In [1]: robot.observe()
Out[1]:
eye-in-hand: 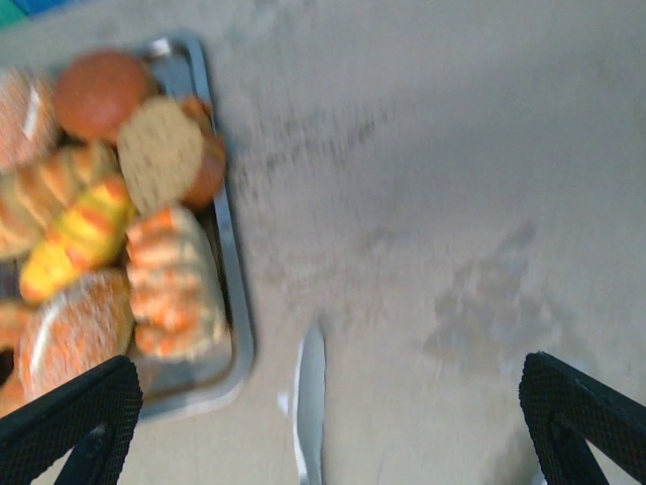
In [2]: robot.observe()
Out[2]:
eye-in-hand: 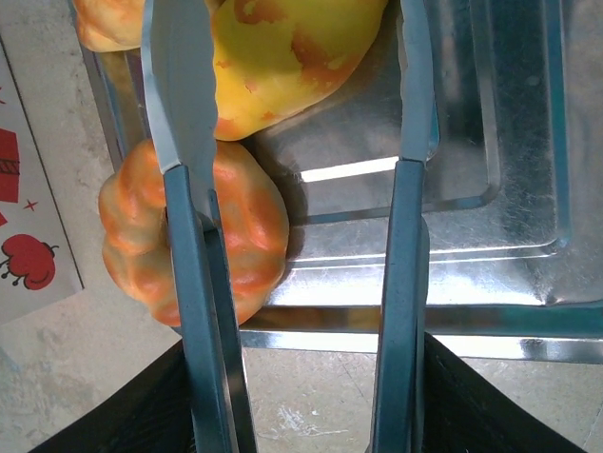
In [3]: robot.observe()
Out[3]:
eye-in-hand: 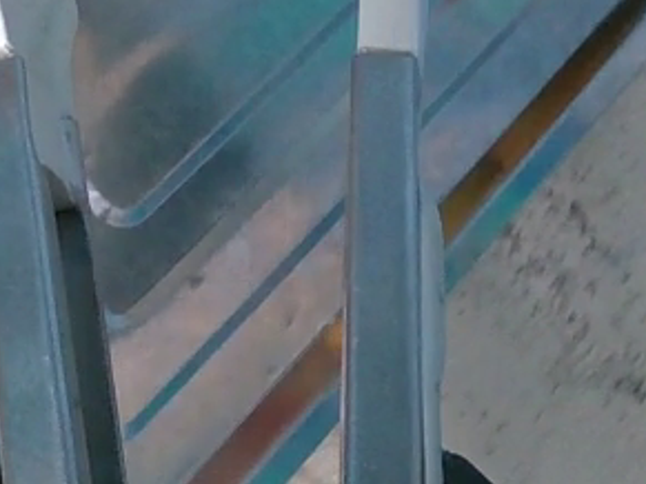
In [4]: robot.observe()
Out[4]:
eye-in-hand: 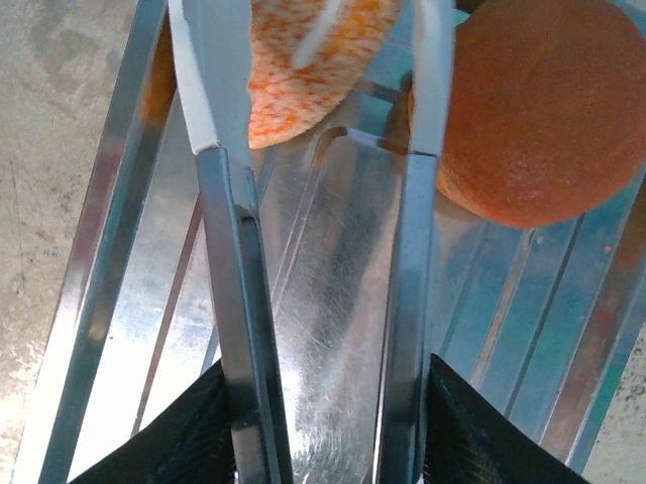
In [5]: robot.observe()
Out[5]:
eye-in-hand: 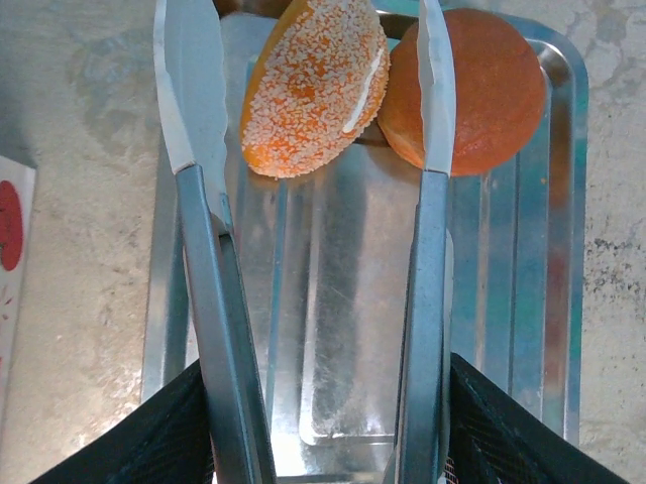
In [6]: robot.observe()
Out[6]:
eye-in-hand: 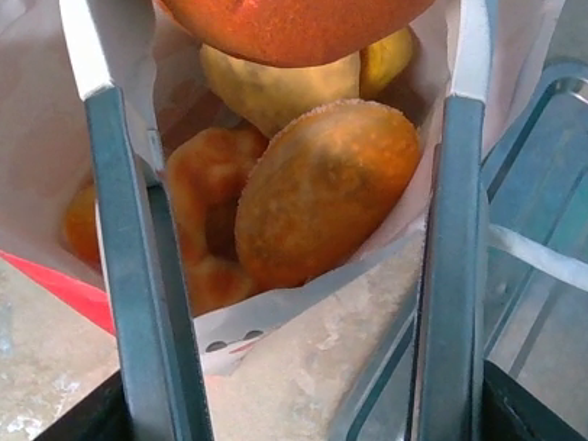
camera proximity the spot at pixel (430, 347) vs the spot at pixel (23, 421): The spot at pixel (430, 347)
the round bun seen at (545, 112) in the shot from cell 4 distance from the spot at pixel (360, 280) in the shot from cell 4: 3.9 in
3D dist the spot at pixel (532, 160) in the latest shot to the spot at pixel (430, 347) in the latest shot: 14.5 in
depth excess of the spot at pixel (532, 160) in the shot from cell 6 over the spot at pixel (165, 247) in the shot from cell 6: 12.5 in
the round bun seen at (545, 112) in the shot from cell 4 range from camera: 5.4 in
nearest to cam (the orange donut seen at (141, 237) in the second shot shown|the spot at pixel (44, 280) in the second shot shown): The orange donut seen at (141, 237) in the second shot shown
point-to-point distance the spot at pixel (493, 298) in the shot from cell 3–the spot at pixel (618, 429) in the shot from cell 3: 2.8 in
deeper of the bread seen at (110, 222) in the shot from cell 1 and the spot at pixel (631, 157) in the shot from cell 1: The bread seen at (110, 222) in the shot from cell 1
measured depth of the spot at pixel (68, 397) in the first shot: 2.8 in
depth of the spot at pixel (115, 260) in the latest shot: 3.4 in
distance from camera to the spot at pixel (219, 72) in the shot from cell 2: 5.6 in
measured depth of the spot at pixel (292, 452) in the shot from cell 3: 10.6 in
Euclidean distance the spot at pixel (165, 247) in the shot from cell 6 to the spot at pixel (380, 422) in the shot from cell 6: 12.2 in
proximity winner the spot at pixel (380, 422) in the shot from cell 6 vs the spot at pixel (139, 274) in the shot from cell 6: The spot at pixel (139, 274) in the shot from cell 6
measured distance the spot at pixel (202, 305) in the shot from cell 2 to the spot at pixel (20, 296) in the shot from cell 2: 8.6 in
